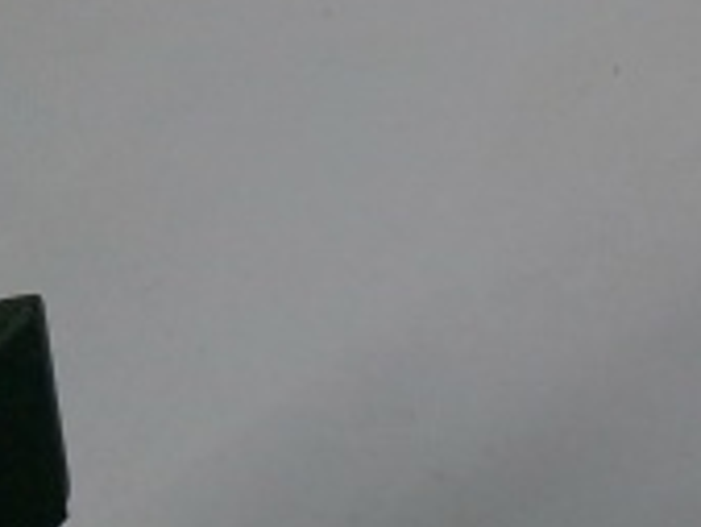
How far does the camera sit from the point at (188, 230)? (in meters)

About 0.224 m from the camera.

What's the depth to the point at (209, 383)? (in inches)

Its depth is about 7.8 in.

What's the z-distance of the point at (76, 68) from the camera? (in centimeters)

The point at (76, 68) sits about 27.5 cm away.

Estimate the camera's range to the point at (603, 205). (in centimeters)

Depth: 19.1 cm.

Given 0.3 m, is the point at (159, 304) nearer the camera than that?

Yes.

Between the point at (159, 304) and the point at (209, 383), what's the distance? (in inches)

Looks like 1.0 in.

